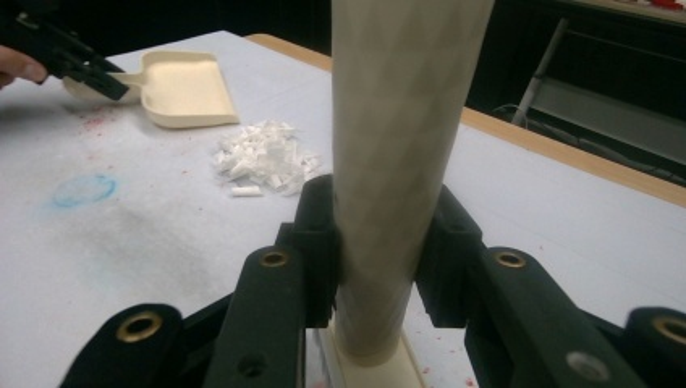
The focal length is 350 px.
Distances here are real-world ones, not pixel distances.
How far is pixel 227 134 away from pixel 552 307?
1.294 ft

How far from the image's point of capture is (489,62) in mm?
1637

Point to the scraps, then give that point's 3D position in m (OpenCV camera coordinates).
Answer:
[262, 157], at (-0.081, -0.039, 0.363)

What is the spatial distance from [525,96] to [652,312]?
1700mm

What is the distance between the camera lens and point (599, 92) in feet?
4.54

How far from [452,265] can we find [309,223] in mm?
34

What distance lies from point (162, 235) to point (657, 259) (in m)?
0.43

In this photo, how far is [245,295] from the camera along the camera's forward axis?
62mm

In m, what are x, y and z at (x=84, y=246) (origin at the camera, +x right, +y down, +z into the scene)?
(-0.200, 0.040, 0.271)

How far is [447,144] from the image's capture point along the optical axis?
69mm

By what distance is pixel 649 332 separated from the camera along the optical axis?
5.6cm

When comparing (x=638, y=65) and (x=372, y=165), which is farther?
(x=638, y=65)

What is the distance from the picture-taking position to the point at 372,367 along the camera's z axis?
12.9 cm

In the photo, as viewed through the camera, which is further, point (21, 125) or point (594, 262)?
point (21, 125)

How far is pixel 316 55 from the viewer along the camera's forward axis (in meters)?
0.68

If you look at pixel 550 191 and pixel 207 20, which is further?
pixel 207 20

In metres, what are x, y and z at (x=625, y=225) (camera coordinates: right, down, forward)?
(0.283, 0.030, 0.348)

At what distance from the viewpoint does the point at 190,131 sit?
40.6 cm
